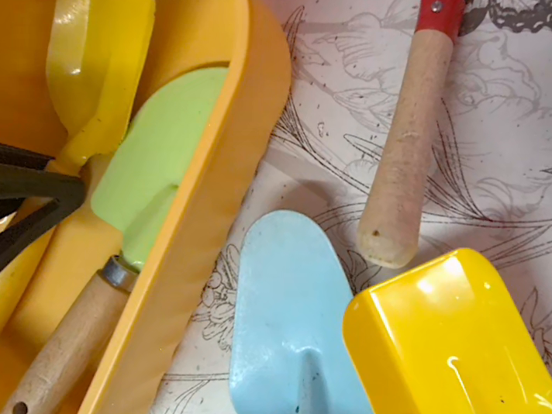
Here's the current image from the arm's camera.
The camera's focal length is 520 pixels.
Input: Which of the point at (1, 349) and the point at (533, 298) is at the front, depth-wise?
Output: The point at (533, 298)
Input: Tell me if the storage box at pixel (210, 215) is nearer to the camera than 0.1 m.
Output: No
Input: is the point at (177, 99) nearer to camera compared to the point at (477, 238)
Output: No
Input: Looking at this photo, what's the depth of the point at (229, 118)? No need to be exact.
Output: Approx. 0.19 m
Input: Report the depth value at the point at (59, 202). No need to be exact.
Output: Approx. 0.27 m
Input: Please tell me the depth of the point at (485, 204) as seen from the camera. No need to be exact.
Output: Approx. 0.21 m
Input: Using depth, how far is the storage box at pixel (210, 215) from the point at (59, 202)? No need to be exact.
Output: Approx. 0.09 m
